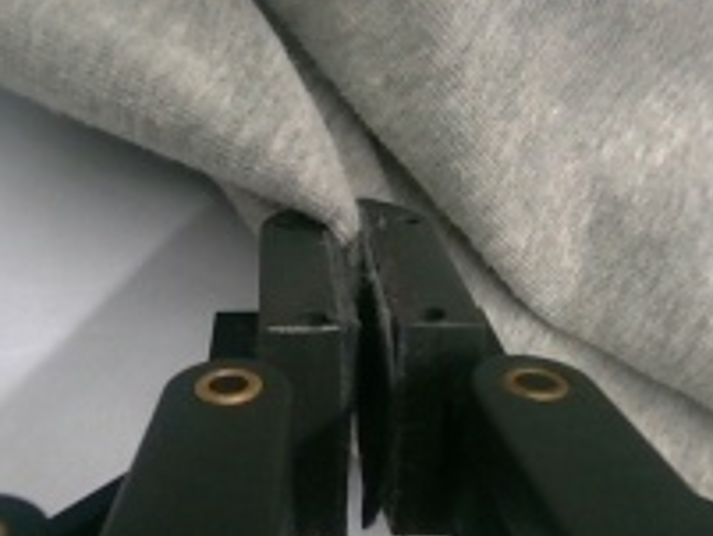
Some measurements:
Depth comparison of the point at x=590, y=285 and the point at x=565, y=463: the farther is the point at x=590, y=285.
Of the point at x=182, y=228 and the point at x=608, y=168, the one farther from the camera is the point at x=608, y=168.
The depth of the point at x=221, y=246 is 108 millimeters.
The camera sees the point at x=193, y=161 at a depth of 104 millimeters.
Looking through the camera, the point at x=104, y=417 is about 105 millimeters away.
